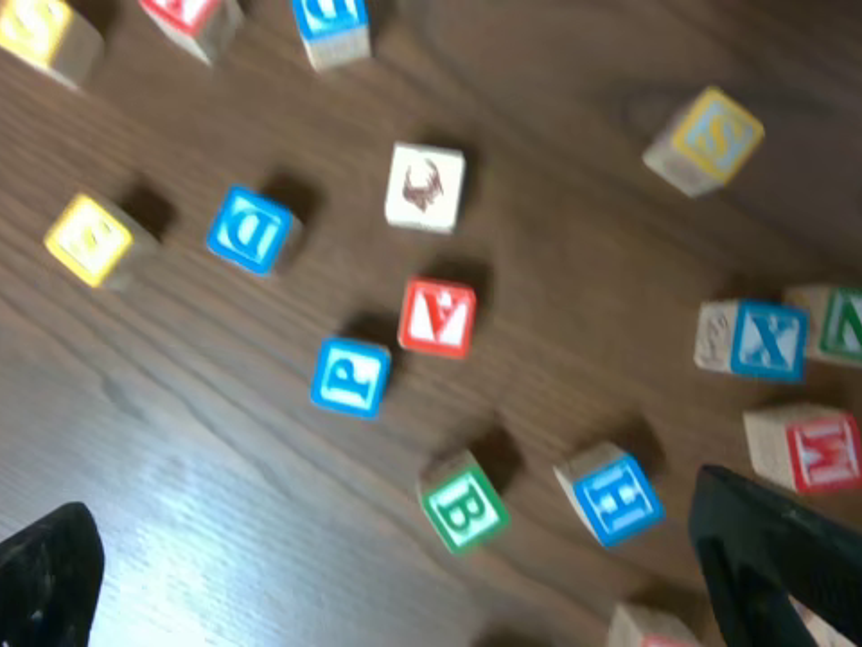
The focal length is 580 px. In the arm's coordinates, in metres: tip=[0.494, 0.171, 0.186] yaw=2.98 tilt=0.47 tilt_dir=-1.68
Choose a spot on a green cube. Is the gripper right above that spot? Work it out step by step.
Green cube: at (464, 509)
Where the gripper would land: (386, 407)
Offset right in the image: about 0.035 m
Offset up in the image: about -0.041 m
Image right, in the arm's axes = (cos(yaw), sin(yaw)) = (cos(2.98), sin(2.98)) = (-0.987, 0.161)
Image up, in the arm's axes = (-sin(yaw), cos(yaw)) = (-0.161, -0.987)
Move = offset right * image right + offset up * image up = 0.035 * (-0.987, 0.161) + (-0.041) * (-0.161, -0.987) = (-0.028, 0.046) m
Target = tip + move = (0.494, 0.171) + (-0.028, 0.046) = (0.466, 0.217) m
Length of the move = sqrt((-0.028)^2 + 0.046^2) = 0.054 m
Lined up (within 0.02 m)? 0.054 >= 0.02, so no
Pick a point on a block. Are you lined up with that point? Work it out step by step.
Block: at (699, 151)
Where the gripper would land: (386, 407)
Offset right in the image: about 0.133 m
Offset up in the image: about 0.113 m
Image right, in the arm's axes = (cos(yaw), sin(yaw)) = (cos(2.98), sin(2.98)) = (-0.987, 0.161)
Image up, in the arm's axes = (-sin(yaw), cos(yaw)) = (-0.161, -0.987)
Move = offset right * image right + offset up * image up = 0.133 * (-0.987, 0.161) + 0.113 * (-0.161, -0.987) = (-0.149, -0.090) m
Target = tip + move = (0.494, 0.171) + (-0.149, -0.090) = (0.345, 0.081) m
Length of the move = sqrt((-0.149)^2 + (-0.090)^2) = 0.174 m
Lined up (within 0.02 m)? 0.174 >= 0.02, so no
